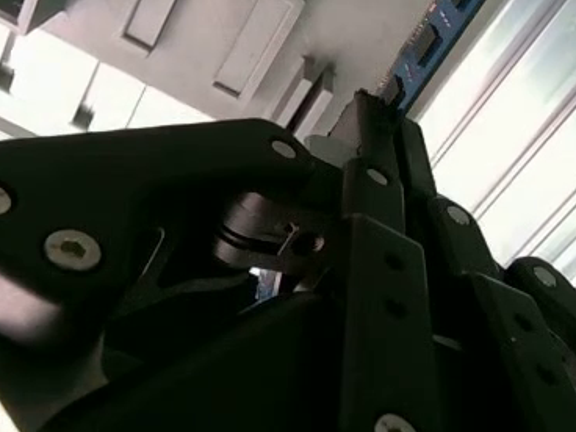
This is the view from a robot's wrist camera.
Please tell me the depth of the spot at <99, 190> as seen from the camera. Approximately 0.084 meters
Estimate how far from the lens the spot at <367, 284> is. Approximately 0.086 meters
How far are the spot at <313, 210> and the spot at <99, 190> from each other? Approximately 0.040 meters
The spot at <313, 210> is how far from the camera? Approximately 0.110 meters
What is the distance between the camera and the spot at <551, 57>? Approximately 0.274 meters
